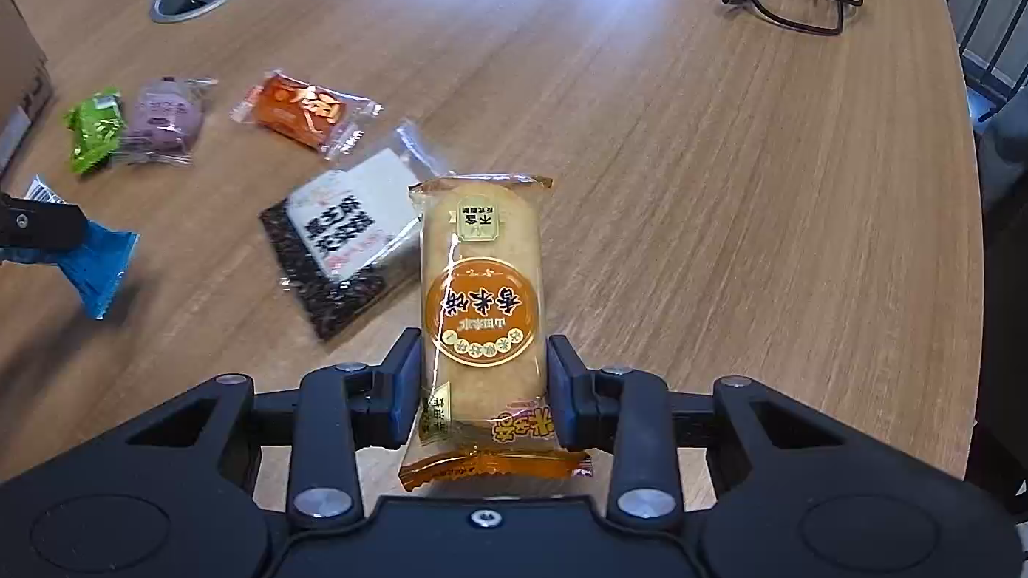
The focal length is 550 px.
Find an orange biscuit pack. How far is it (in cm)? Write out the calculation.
Position in the image: (321, 118)
Edge pixels: (295, 139), (317, 85)
Apparent span = √((317 − 295)² + (139 − 85)²) = 58 px
Actual span ≈ 3.0 cm
Distance from the camera = focal length × actual span / apparent span = 550 × 3.0 / 58 = 28.4 cm
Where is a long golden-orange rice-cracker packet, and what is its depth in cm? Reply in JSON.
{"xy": [485, 419], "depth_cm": 12.3}
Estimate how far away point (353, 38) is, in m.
0.339
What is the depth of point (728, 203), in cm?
25.2
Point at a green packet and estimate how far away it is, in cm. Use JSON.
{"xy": [94, 122], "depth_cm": 27.4}
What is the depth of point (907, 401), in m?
0.183
